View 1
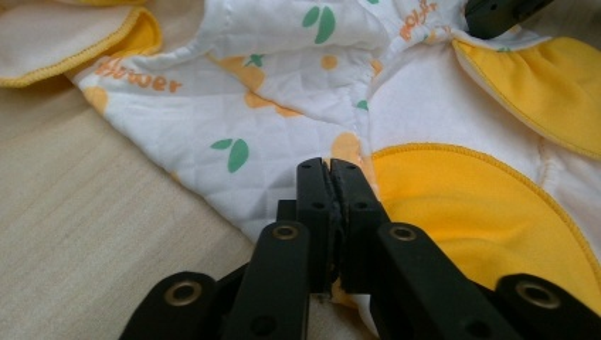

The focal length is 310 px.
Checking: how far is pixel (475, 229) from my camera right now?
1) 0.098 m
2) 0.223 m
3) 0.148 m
1)
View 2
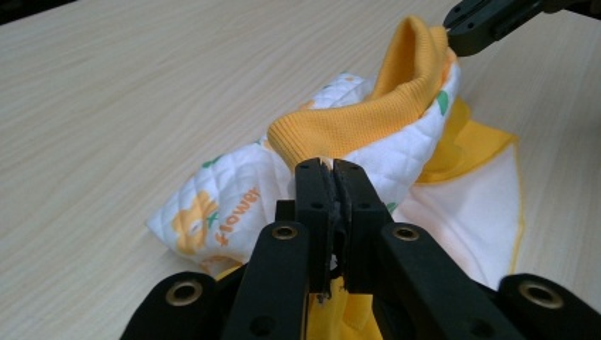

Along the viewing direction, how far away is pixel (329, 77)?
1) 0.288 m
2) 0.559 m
1)
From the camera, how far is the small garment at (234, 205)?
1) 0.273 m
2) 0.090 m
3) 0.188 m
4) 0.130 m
4)
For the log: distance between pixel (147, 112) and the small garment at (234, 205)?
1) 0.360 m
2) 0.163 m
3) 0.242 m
2)
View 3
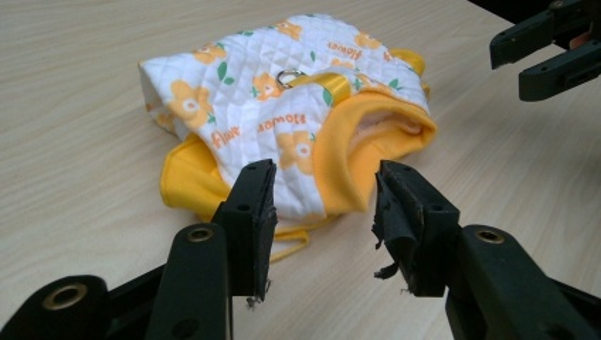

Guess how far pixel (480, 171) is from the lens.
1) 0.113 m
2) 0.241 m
2)
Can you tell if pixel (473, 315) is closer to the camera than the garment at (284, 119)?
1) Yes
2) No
1)
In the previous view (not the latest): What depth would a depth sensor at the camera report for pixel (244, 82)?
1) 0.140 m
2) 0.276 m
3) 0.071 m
2)
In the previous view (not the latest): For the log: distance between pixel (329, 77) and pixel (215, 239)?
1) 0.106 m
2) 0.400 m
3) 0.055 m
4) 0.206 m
4)
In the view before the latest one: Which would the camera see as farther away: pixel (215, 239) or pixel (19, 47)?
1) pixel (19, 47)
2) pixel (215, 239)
1)
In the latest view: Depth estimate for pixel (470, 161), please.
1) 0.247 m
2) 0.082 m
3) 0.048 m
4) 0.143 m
1)
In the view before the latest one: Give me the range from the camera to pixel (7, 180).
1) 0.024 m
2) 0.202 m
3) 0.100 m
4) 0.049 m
2)
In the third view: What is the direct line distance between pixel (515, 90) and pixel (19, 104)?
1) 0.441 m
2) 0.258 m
1)
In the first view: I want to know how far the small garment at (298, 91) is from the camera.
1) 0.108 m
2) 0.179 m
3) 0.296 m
1)
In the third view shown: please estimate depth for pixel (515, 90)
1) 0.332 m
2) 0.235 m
1)
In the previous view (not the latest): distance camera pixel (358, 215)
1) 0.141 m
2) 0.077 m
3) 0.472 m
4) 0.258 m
2)
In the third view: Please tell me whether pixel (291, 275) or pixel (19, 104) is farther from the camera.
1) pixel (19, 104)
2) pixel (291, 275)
1)
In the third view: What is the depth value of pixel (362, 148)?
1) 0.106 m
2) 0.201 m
2)
